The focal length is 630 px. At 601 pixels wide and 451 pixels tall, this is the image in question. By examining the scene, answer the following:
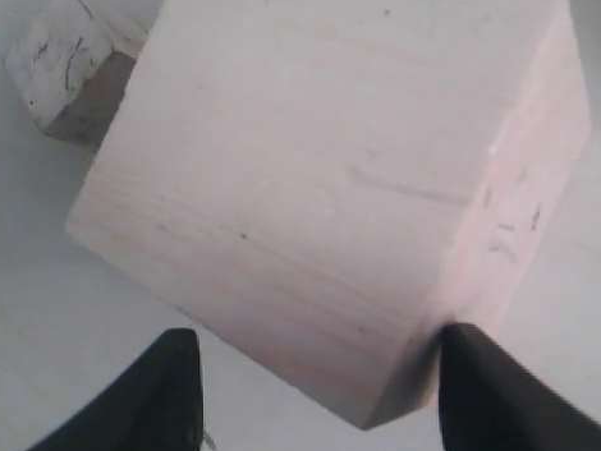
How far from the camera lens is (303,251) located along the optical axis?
0.111 m

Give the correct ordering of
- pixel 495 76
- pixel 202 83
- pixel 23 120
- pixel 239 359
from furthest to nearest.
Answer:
pixel 23 120 > pixel 239 359 > pixel 202 83 > pixel 495 76

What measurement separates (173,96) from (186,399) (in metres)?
0.060

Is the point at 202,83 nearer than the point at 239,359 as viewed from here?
Yes

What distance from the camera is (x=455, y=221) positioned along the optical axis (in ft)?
0.333

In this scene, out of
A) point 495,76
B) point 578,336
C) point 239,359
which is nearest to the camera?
point 495,76

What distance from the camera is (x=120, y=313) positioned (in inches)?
9.16

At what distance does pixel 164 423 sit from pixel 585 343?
11.1 centimetres

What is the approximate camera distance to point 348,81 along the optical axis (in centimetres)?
11.1

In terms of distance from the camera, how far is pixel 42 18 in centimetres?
21.7

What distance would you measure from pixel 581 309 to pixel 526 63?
84 mm

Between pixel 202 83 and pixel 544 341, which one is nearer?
pixel 202 83

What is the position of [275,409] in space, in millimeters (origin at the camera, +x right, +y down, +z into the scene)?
(-8, 56, 197)

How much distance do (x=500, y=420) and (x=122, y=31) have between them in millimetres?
181

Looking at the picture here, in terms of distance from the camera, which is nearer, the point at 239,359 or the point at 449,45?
the point at 449,45

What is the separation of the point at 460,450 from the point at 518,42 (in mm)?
67

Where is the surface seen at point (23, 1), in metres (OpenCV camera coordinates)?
(-0.125, -0.101, 0.286)

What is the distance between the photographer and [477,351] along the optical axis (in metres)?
0.103

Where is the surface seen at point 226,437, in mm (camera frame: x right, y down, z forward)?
(-23, 67, 204)

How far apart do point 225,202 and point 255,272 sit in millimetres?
15

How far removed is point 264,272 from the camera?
0.114 meters

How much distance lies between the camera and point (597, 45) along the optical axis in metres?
0.167

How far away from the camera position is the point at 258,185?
0.116 metres
